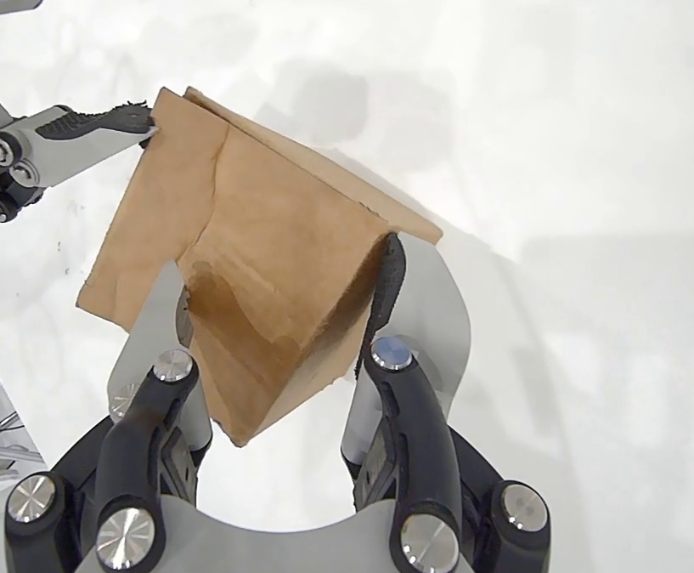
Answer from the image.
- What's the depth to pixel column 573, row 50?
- 149 millimeters.
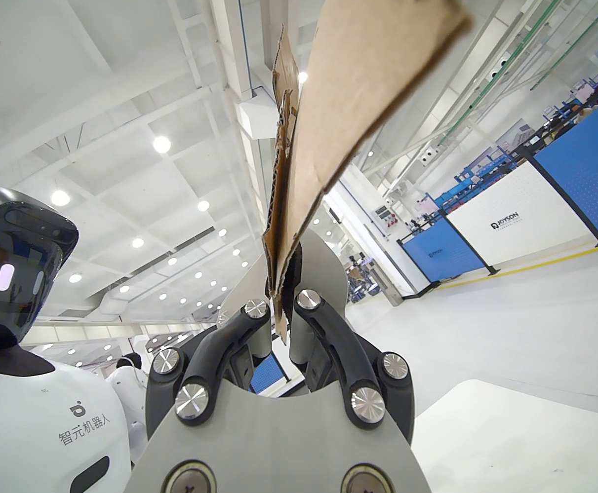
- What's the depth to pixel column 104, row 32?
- 1864 millimeters.
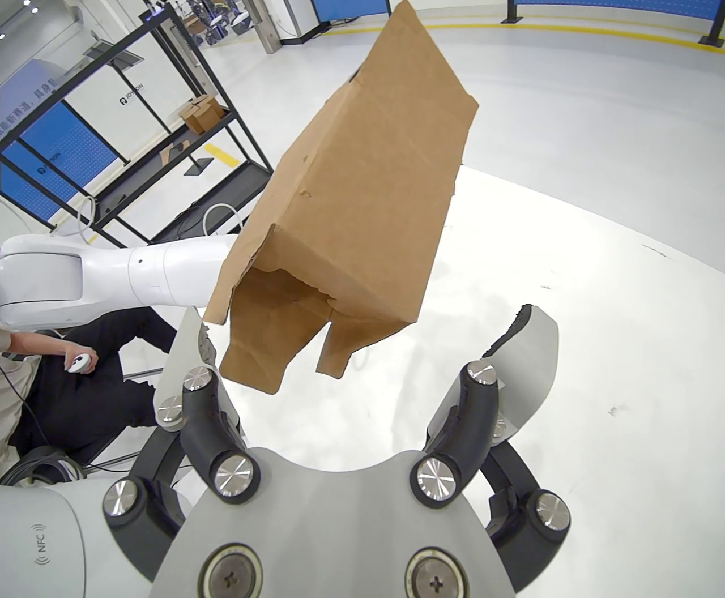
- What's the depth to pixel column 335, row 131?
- 112 millimeters.
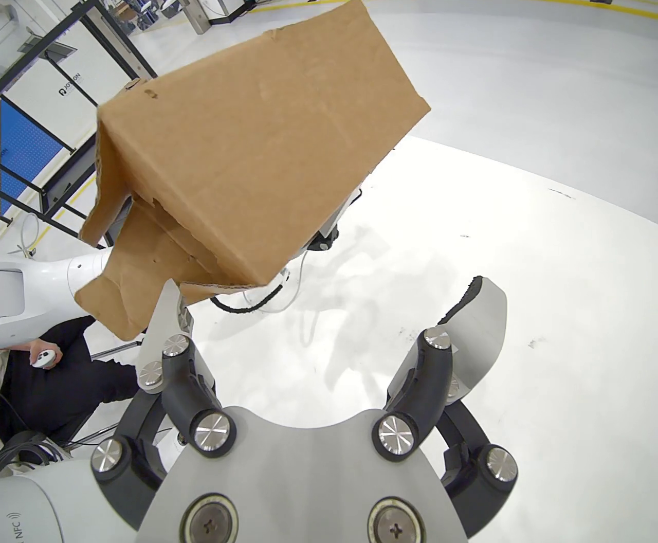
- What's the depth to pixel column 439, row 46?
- 1607 millimeters.
